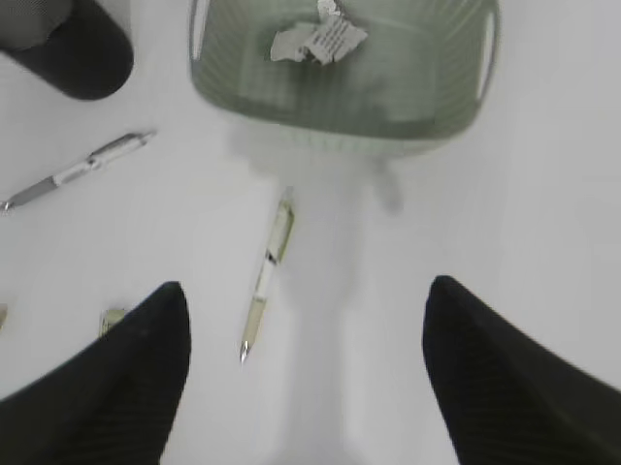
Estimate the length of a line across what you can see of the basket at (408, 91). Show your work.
True size ~ 20.4 cm
Edges: (192, 77), (490, 77)
Size in the image = 490 - 192 = 298 px
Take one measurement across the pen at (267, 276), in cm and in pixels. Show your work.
True size ~ 14.1 cm
Edges: (243, 363), (290, 200)
Size in the image = sqrt((290 - 243)**2 + (363 - 200)**2) = 170 px
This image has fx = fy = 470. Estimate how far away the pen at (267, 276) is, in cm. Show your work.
Depth = focal length * true size / size in the image = 470 * 14.1 / 170 = 39.0 cm
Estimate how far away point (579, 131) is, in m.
0.404
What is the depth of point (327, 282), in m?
0.400
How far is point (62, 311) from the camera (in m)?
0.406
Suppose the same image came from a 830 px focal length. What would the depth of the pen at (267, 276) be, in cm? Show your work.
Depth = focal length * true size / size in the image = 830 * 14.1 / 170 = 68.8 cm
